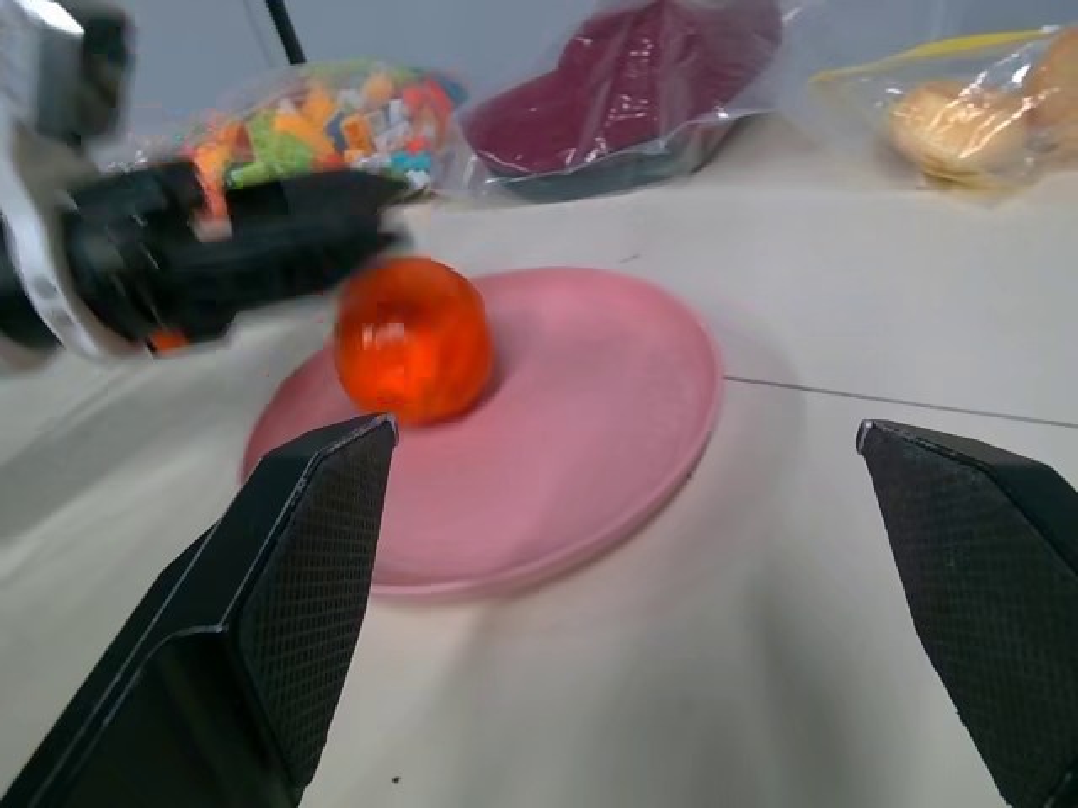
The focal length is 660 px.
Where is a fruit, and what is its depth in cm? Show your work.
Pixel: (413, 345)
Edge pixels: (334, 341), (490, 341)
Apparent size = 490 − 334 = 156 px
Actual size ≈ 6.4 cm
Distance = focal length × actual size ÷ apparent size = 660 × 6.4 ÷ 156 = 27.1 cm
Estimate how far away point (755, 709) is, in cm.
16.9
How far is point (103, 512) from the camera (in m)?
0.302
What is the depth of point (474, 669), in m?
0.197
